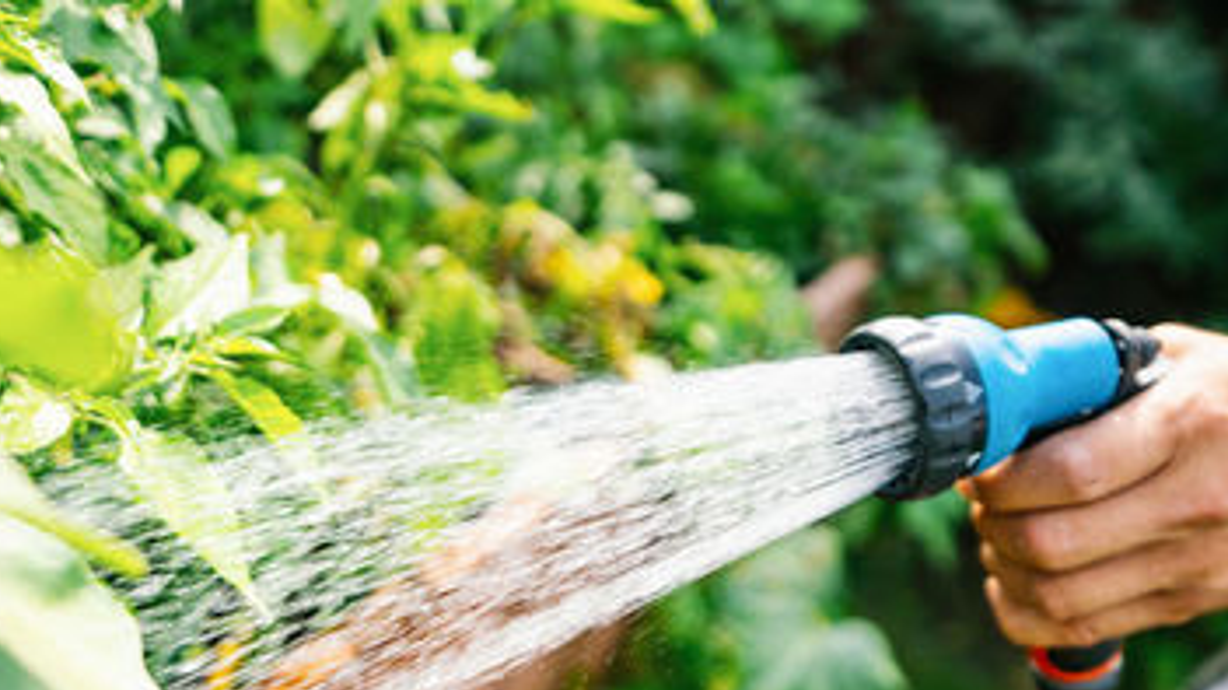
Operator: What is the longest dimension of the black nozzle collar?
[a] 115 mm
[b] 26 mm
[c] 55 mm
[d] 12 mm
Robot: [c]
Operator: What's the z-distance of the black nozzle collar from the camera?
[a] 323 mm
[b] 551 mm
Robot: [b]
